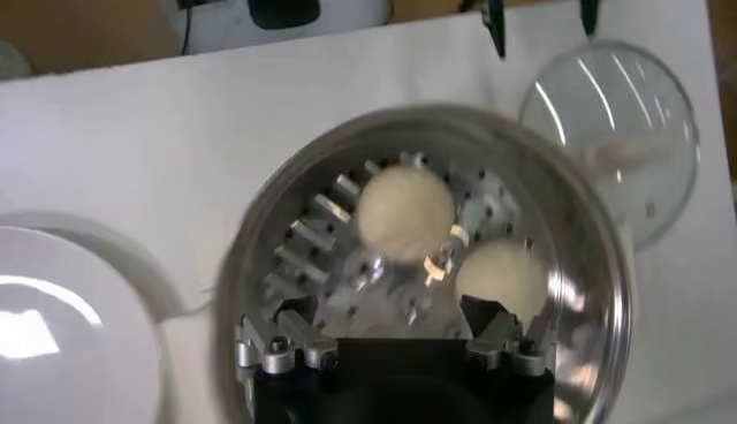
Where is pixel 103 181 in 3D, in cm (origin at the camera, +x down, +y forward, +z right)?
(-3.5, 40.4, -29.2)

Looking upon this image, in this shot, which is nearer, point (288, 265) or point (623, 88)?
point (288, 265)

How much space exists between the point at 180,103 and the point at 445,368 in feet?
1.338

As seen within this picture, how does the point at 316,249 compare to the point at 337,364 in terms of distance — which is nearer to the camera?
the point at 337,364

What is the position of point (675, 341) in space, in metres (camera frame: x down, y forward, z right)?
(0.187, 0.546, 0.442)

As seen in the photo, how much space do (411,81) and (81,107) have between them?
1.215 ft

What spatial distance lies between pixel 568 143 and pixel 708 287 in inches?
12.32

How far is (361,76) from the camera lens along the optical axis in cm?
45.7

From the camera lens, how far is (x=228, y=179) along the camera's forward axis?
1.405ft

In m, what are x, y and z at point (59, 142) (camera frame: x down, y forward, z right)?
(-0.076, 0.396, -0.332)

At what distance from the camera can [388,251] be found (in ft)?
0.938

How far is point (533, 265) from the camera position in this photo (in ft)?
0.983

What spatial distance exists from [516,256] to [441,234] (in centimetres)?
6.8

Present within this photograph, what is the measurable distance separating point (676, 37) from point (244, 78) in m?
0.597

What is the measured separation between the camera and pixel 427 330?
0.320m

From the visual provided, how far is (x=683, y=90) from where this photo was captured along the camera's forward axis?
529mm

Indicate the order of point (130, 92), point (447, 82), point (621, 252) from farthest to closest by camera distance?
point (447, 82) → point (130, 92) → point (621, 252)

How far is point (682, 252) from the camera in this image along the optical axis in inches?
21.38

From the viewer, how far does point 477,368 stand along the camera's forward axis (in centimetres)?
14.8

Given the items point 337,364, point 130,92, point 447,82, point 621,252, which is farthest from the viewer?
point 447,82

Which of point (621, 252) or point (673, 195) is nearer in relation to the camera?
point (621, 252)

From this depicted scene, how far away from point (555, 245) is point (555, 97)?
0.879 feet

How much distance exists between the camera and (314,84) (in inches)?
17.59
